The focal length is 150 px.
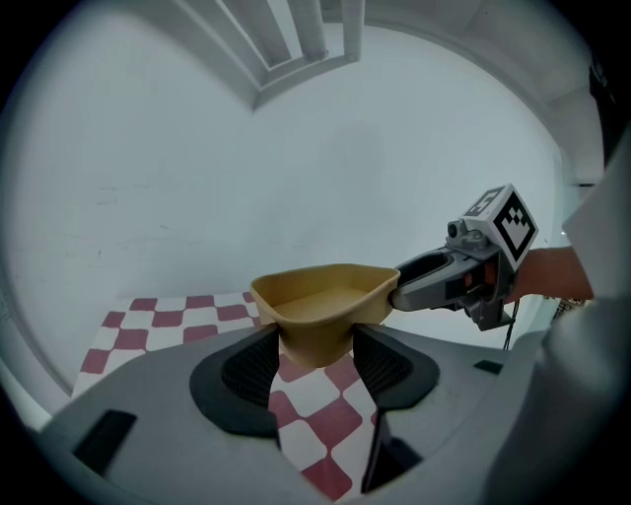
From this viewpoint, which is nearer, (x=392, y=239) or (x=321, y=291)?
(x=321, y=291)

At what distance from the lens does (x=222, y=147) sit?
1.767 ft

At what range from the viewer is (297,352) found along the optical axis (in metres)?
0.089

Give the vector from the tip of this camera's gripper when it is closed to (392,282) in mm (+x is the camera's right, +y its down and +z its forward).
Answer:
(61, -25, 15)

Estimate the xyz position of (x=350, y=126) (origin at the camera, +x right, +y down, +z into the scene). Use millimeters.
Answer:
(155, -580, 561)

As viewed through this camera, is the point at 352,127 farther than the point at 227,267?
No

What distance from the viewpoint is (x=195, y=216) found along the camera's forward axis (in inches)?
20.52

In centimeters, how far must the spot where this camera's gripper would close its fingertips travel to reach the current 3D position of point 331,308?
4.1

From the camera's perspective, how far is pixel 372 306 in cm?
11.1

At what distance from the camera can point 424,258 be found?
186 millimetres

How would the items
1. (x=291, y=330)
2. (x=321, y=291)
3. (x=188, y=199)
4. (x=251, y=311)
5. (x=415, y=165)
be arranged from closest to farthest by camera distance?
(x=291, y=330) → (x=321, y=291) → (x=251, y=311) → (x=188, y=199) → (x=415, y=165)

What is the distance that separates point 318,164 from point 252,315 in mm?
666

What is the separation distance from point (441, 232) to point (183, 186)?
1076mm

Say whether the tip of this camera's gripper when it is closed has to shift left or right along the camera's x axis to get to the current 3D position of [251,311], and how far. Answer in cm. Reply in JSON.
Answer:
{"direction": "left", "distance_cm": 20.0}

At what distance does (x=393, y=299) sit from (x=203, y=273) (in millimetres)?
803

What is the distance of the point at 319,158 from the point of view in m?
0.626

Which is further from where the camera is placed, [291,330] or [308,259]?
[308,259]

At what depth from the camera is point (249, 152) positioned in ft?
2.192

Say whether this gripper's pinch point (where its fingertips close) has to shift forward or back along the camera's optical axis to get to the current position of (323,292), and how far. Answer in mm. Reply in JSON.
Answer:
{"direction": "forward", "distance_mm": 75}

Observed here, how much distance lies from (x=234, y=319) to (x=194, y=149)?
63.6 centimetres

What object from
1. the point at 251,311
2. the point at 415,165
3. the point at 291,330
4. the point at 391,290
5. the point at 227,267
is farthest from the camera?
the point at 227,267

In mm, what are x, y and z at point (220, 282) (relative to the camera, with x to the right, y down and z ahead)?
(-543, 174, 745)

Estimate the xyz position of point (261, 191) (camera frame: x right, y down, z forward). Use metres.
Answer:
(-0.280, -0.305, 0.702)

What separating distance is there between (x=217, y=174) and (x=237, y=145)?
201 millimetres

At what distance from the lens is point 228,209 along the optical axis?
702 millimetres

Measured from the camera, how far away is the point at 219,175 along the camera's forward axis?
58.4 cm

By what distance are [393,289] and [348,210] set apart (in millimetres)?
583
